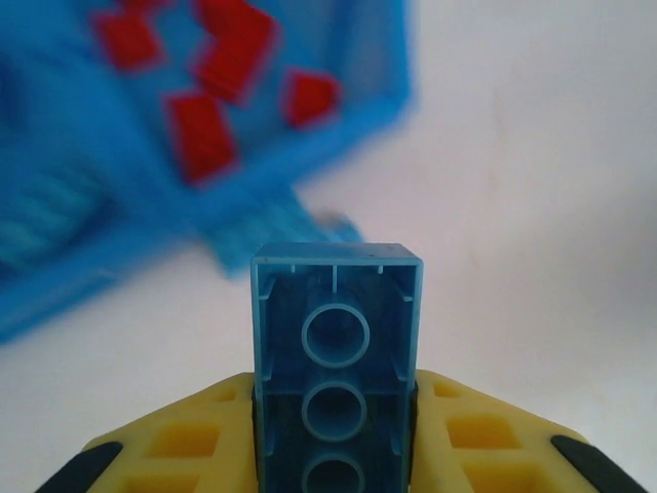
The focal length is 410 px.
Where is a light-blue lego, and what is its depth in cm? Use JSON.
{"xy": [336, 305], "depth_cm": 7.4}
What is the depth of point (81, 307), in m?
0.242
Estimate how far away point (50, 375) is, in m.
0.232
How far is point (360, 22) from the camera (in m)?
0.221
